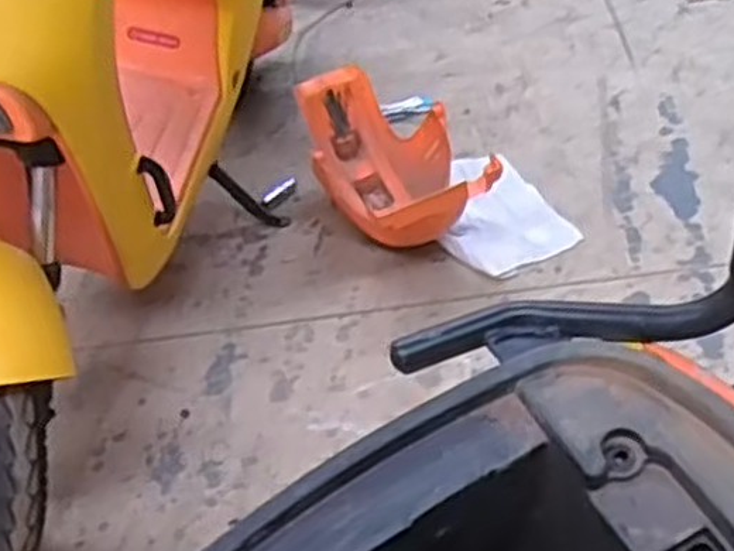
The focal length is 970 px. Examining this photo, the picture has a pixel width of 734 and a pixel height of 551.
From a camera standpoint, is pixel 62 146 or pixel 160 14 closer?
pixel 62 146

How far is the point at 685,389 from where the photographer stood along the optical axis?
439 millimetres

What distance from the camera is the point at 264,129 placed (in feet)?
6.744

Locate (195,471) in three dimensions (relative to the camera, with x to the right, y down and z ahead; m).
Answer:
(-0.229, 0.265, 1.338)

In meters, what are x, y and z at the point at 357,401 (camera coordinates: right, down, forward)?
(-0.012, 0.182, 1.407)

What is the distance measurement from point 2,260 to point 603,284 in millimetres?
863

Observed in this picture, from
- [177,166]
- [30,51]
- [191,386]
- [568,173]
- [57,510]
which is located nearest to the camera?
[30,51]

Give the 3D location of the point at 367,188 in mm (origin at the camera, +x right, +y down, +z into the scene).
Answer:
(3, -160, 1812)

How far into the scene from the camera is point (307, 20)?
2.617 metres

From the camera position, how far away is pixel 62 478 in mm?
1360

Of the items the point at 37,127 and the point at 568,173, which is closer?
the point at 37,127

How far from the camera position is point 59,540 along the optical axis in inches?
49.85

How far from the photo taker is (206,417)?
55.42 inches

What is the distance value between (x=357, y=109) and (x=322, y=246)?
0.956 ft

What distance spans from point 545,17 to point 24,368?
165.7 cm

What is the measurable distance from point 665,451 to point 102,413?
3.758 ft

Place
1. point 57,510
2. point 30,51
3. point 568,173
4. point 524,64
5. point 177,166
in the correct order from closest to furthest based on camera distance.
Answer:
point 30,51 → point 57,510 → point 177,166 → point 568,173 → point 524,64

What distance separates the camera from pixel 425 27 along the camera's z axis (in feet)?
7.918

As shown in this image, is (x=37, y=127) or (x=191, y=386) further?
(x=191, y=386)

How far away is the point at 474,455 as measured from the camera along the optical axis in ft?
1.478

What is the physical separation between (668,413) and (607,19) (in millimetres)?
2016

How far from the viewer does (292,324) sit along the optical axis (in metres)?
1.545

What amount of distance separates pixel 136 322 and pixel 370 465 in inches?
47.03
